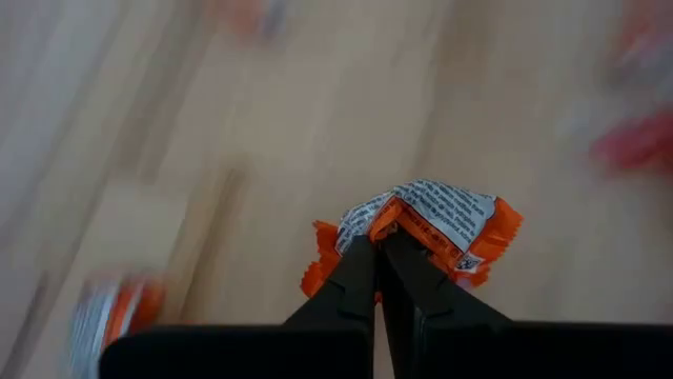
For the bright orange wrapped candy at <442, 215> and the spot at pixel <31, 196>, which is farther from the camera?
The spot at pixel <31, 196>.
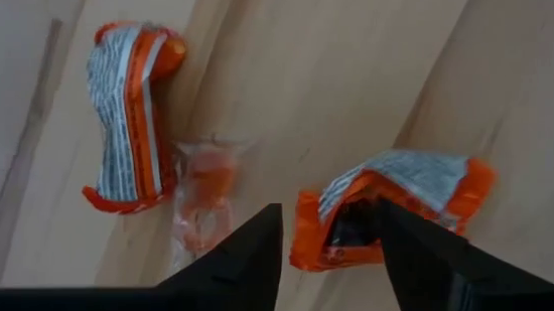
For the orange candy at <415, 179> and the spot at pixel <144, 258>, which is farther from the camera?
The spot at pixel <144, 258>.
